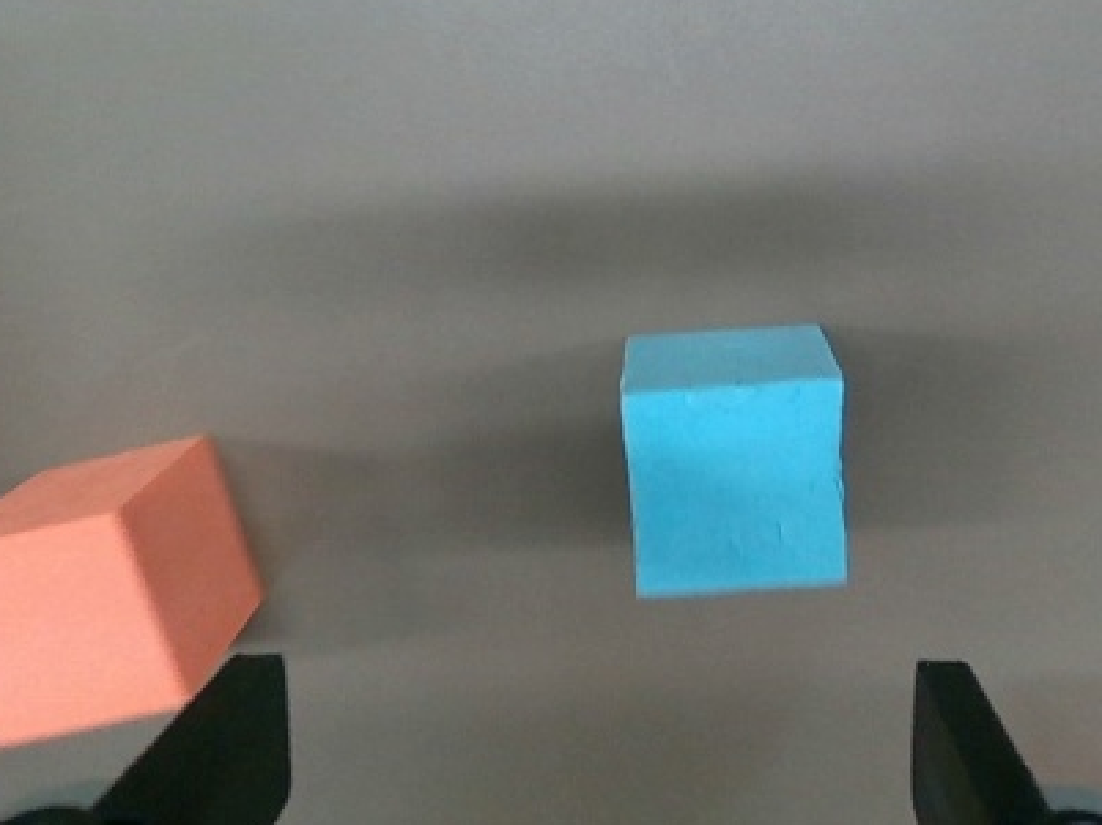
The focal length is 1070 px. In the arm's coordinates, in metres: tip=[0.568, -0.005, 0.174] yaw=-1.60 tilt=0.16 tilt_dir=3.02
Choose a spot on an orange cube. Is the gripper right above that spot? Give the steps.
Orange cube: at (94, 593)
Spot straight below the gripper: (639, 403)
Offset right in the picture ~ -0.154 m
Offset up in the picture ~ -0.053 m
Picture right, in the arm's axes = (cos(yaw), sin(yaw)) = (cos(-1.60), sin(-1.60)) = (-0.029, -1.000)
Picture up, in the arm's axes = (-sin(yaw), cos(yaw)) = (1.000, -0.029)
Move = offset right * picture right + offset up * picture up = -0.154 * (-0.029, -1.000) + (-0.053) * (1.000, -0.029) = (-0.049, 0.156) m
Target = tip + move = (0.568, -0.005) + (-0.049, 0.156) = (0.519, 0.151) m
Length of the move = sqrt((-0.049)**2 + 0.156**2) = 0.164 m
Lined up (within 0.02 m)? 0.164 >= 0.02, so no
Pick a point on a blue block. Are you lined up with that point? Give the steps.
Blue block: at (727, 409)
Spot straight below the gripper: (639, 403)
Offset right in the picture ~ 0.023 m
Offset up in the picture ~ -0.002 m
Picture right, in the arm's axes = (cos(yaw), sin(yaw)) = (cos(-1.60), sin(-1.60)) = (-0.029, -1.000)
Picture up, in the arm's axes = (-sin(yaw), cos(yaw)) = (1.000, -0.029)
Move = offset right * picture right + offset up * picture up = 0.023 * (-0.029, -1.000) + (-0.002) * (1.000, -0.029) = (-0.003, -0.023) m
Target = tip + move = (0.568, -0.005) + (-0.003, -0.023) = (0.565, -0.028) m
Length of the move = sqrt((-0.003)**2 + (-0.023)**2) = 0.023 m
Lined up (within 0.02 m)? 0.023 >= 0.02, so no
